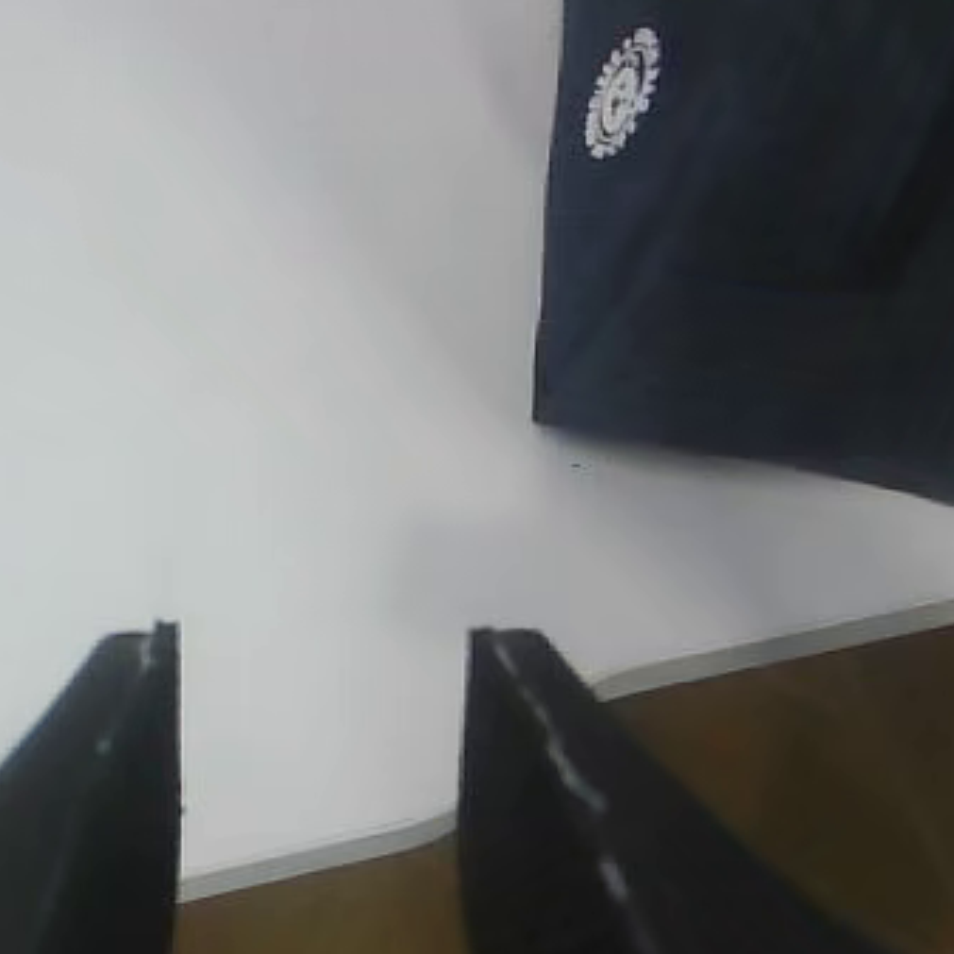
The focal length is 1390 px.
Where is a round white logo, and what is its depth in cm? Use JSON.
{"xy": [632, 69], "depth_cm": 34.9}
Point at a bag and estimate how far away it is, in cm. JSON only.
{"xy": [878, 106], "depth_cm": 27.1}
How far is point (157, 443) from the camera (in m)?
0.396
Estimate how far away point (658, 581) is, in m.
0.369
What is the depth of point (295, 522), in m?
0.381
